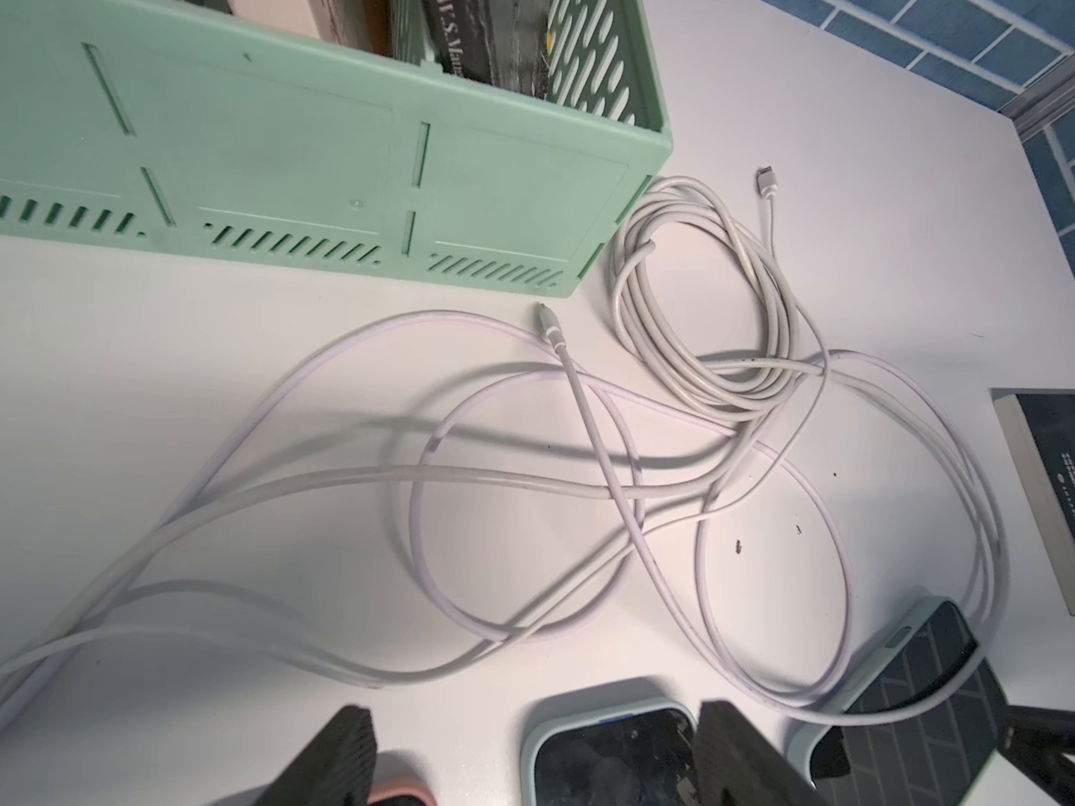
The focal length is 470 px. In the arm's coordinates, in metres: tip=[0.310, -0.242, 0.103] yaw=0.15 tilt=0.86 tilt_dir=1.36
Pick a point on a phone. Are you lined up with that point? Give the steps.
Phone: at (609, 777)
Where the gripper would land, going straight down: (445, 661)
Error right in the picture ≈ 0.063 m
Error up in the picture ≈ -0.040 m
Picture right, in the arm's axes = (cos(yaw), sin(yaw)) = (cos(0.15), sin(0.15)) = (0.989, 0.149)
Picture up, in the arm's axes = (-sin(yaw), cos(yaw)) = (-0.149, 0.989)
Move = error right × picture right + error up × picture up = 0.063 × (0.989, 0.149) + (-0.040) × (-0.149, 0.989) = (0.068, -0.030) m
Target = tip + move = (0.310, -0.242) + (0.068, -0.030) = (0.378, -0.272) m
Distance to move = √(0.068² + (-0.030)²) = 0.074 m
Lined up (within 0.02 m)? 0.074 ≥ 0.02, so no
